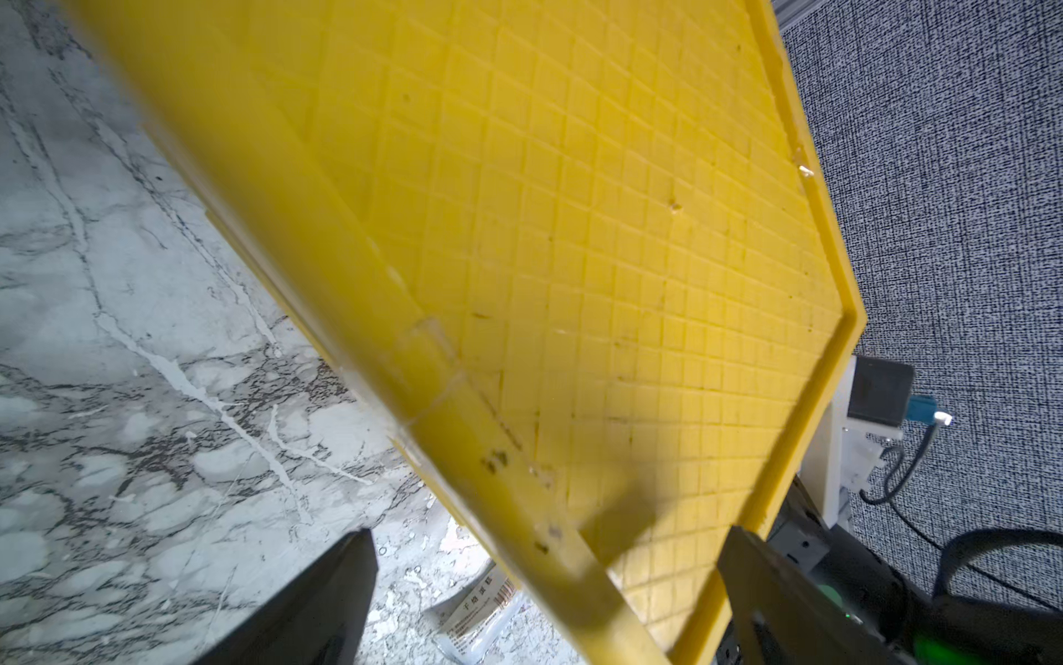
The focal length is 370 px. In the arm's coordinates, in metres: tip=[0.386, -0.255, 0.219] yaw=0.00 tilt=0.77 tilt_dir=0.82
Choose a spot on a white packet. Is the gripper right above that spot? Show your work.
White packet: pixel (467, 635)
Going straight down, the gripper lands at: (544, 549)
Offset right in the picture ≈ 0.054 m (measured in the arm's xy plane; from this camera angle, the point appears left of the landing spot)
Offset up in the picture ≈ -0.140 m
Picture right, in the arm's axes = (cos(yaw), sin(yaw)) = (cos(0.00), sin(0.00)) = (1.000, 0.000)
Picture up, in the arm's axes = (-sin(yaw), cos(yaw)) = (0.000, 1.000)
Move = offset right · picture right + offset up · picture up = 0.054 · (1.000, 0.000) + (-0.140) · (0.000, 1.000) = (0.054, -0.140) m
Target = tip + move = (0.386, -0.255) + (0.054, -0.140) = (0.440, -0.395) m
Distance to move = √(0.054² + (-0.140)²) = 0.150 m
Lined up (within 0.02 m)? 0.150 ≥ 0.02, so no
